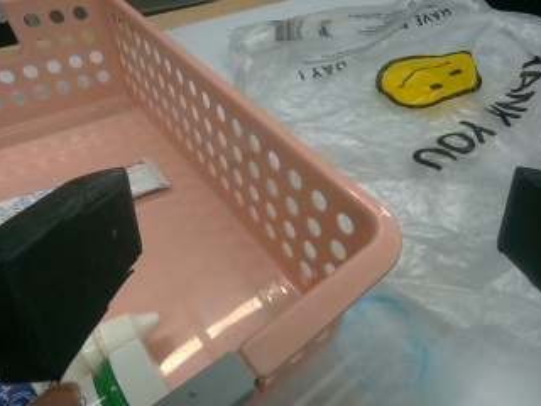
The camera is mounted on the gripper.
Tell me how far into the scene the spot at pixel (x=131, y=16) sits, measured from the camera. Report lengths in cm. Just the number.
23.9
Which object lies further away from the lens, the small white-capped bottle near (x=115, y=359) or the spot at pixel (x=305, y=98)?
spot at pixel (x=305, y=98)
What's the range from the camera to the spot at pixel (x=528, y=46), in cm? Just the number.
38.8
